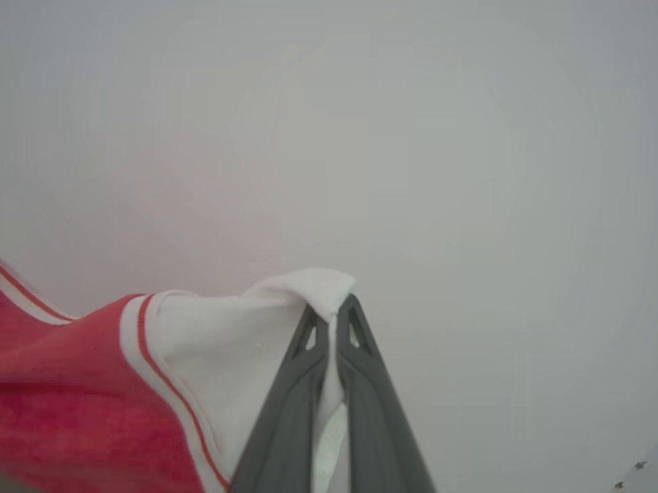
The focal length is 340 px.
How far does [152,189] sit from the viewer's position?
0.986 ft

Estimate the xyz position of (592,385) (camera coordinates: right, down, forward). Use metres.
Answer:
(0.233, 0.123, 0.299)

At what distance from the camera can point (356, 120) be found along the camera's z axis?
26.5 cm

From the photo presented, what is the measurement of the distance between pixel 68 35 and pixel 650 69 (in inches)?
19.73

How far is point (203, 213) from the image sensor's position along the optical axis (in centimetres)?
29.6

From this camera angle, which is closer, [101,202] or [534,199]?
[534,199]

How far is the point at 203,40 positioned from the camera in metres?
0.274

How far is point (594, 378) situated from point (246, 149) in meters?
0.359

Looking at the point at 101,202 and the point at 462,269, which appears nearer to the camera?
the point at 462,269

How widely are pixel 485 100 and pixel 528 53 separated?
63 millimetres

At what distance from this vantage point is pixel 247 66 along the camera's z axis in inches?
10.54

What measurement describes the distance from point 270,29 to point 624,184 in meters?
0.329

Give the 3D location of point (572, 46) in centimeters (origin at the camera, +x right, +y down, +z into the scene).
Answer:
(20.8, -17.1, 28.6)

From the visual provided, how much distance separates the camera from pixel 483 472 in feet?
1.107

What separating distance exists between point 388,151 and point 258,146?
0.105 meters

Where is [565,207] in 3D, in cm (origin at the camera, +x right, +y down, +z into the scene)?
(18.3, -3.0, 26.4)

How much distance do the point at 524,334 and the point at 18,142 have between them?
20.35 inches

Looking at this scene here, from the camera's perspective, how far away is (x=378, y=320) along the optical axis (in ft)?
0.995

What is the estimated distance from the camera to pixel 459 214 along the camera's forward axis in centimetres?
27.4

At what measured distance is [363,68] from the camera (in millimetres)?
283
